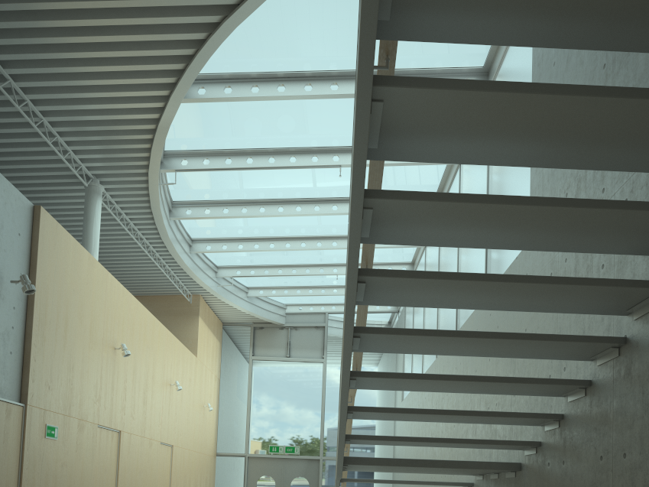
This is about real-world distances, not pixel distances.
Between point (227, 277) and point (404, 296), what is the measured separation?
1152 cm

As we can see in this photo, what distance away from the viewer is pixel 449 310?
9.70 metres

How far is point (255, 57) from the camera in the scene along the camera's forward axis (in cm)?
792

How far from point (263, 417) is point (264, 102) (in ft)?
33.4

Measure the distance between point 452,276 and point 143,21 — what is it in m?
4.46

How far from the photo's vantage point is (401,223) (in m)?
3.00

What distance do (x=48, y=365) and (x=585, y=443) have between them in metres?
5.60

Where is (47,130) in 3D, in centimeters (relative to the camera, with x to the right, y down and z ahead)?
(-312, -119, 817)

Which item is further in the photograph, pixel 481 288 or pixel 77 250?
pixel 77 250

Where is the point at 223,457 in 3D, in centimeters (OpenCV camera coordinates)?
(-271, 546, 1647)

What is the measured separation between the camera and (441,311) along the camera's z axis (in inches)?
410

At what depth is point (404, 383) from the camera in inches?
162

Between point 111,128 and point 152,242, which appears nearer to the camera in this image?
point 111,128

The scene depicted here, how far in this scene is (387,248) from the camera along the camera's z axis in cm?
1307

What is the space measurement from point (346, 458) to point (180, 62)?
4186mm

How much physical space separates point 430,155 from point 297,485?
14980 millimetres

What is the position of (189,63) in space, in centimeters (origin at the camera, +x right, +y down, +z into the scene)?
(-128, -162, 706)

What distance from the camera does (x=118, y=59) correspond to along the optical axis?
711 centimetres

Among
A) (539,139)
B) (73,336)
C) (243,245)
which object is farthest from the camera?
(243,245)

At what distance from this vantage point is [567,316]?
4534mm

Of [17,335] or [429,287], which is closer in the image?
[429,287]

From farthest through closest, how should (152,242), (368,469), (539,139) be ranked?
(152,242)
(368,469)
(539,139)

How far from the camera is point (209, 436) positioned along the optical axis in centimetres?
1566
